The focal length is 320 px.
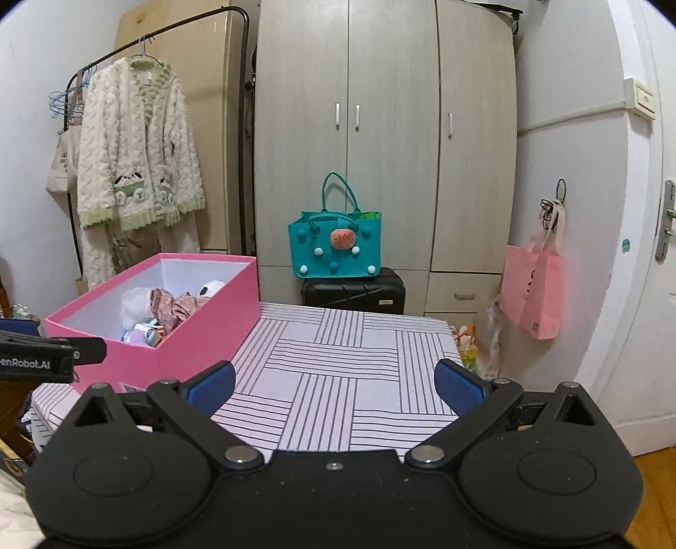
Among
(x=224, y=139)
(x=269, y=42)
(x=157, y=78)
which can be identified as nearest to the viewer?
(x=157, y=78)

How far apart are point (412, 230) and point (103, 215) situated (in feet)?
3.54

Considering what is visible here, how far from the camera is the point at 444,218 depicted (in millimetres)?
1136

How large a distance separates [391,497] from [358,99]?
3.892 ft

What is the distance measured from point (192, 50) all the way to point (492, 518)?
1.58 meters

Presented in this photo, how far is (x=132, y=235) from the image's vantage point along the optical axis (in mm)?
1245

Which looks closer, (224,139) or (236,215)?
(224,139)

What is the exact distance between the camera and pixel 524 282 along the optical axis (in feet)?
2.96

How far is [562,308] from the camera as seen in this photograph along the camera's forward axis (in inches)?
29.49

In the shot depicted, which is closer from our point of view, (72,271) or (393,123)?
(393,123)

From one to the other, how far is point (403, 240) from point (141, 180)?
3.204 feet

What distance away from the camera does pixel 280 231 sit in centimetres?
117.1

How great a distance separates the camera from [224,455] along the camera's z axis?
0.06 metres

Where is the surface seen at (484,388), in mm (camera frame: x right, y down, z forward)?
(53, 34, 98)

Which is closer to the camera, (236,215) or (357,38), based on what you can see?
(357,38)

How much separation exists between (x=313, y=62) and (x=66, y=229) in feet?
4.35

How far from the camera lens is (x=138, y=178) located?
33.55 inches

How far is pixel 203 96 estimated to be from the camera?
1.06 m

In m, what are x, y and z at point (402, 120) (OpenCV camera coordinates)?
(0.253, -0.623, 1.004)

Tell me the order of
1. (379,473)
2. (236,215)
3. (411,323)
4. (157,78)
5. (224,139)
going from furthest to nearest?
1. (236,215)
2. (224,139)
3. (157,78)
4. (411,323)
5. (379,473)

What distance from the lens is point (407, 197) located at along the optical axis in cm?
111.4

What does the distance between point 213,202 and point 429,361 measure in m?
1.15

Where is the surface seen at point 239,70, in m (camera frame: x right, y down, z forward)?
(-0.418, -0.988, 1.109)
